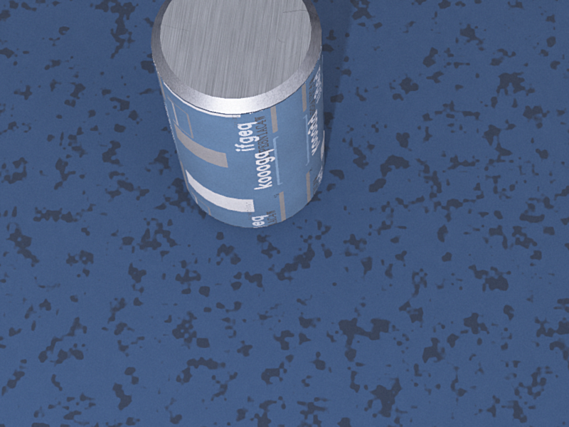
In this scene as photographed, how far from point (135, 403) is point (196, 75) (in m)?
0.159

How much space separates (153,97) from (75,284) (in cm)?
10.0

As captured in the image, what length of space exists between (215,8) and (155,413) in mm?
180

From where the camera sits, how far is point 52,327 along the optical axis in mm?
588

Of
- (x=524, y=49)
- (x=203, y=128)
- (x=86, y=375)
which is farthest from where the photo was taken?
(x=524, y=49)

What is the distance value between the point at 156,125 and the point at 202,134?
0.367ft

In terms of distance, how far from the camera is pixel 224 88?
1.620 feet

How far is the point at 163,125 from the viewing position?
2.052 ft

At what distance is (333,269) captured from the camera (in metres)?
0.594

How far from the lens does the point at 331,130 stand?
2.038ft

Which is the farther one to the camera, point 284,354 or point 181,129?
point 284,354

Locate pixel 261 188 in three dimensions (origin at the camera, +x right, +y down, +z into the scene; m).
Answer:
(-0.010, -0.010, 0.560)

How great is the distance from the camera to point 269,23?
50.4 cm

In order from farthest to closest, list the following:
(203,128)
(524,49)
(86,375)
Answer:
1. (524,49)
2. (86,375)
3. (203,128)

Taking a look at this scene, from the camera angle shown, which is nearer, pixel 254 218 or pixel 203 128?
pixel 203 128

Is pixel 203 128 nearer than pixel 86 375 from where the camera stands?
Yes

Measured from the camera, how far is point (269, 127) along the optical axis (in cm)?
51.0

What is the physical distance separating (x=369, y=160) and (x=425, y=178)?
28mm

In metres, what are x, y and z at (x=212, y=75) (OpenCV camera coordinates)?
(-0.027, -0.052, 0.496)

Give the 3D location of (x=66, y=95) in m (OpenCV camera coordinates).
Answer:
(-0.105, -0.057, 0.634)

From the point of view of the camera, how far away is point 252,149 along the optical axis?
52.3cm

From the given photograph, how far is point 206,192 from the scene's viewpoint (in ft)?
1.890

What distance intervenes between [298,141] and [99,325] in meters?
0.130
